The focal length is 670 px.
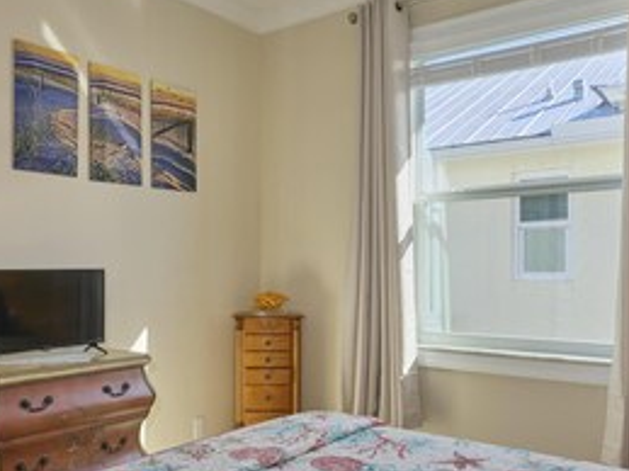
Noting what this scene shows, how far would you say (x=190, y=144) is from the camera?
11.9 feet

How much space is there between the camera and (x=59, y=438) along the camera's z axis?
96.2 inches

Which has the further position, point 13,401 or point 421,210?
point 421,210

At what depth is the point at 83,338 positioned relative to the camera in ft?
9.02

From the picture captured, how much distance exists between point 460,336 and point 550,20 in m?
1.57

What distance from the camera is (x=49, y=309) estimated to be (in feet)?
8.67

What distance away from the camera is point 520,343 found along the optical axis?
3.30 metres

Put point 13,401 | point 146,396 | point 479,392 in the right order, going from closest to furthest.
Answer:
point 13,401, point 146,396, point 479,392

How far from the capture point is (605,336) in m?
3.08

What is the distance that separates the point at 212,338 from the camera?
3733 millimetres

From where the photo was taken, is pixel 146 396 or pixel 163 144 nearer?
pixel 146 396

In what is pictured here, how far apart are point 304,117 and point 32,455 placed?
240 centimetres

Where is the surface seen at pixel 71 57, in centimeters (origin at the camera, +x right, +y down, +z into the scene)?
(-114, -82, 302)

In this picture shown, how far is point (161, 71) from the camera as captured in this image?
3476 mm

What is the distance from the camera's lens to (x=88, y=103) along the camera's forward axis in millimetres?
3087

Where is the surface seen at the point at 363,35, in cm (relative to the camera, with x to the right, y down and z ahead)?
(24, -106, 362)

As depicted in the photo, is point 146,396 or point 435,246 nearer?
point 146,396

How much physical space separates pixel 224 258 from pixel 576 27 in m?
2.12

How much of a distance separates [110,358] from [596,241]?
2200 mm

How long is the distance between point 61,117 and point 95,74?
0.30 metres

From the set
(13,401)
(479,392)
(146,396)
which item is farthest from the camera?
(479,392)

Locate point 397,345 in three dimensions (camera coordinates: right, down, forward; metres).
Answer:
(0.40, 0.56, 3.37)

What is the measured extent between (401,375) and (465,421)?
15.0 inches
